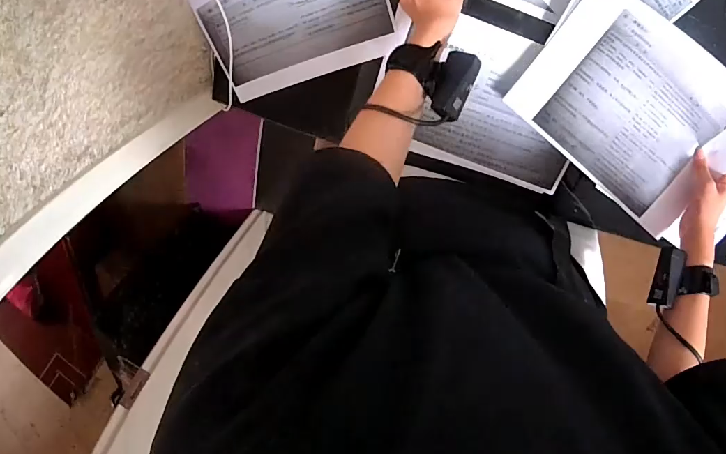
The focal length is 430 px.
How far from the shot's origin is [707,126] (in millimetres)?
390

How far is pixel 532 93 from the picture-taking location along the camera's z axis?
504mm

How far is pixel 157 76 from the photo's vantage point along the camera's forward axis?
54.2 cm

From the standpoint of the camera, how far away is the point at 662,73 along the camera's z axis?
1.316 ft

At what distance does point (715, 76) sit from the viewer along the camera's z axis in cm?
34.8

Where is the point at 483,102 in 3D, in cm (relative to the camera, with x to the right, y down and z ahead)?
(16.8, -17.4, 56.6)

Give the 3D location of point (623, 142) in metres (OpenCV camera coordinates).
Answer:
(0.328, -0.099, 0.461)

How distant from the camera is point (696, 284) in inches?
14.85

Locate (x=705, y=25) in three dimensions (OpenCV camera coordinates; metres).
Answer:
(0.490, -0.280, 0.421)

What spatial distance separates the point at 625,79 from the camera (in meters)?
0.436

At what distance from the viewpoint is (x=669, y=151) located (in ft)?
1.426

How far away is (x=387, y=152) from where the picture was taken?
1.273 ft
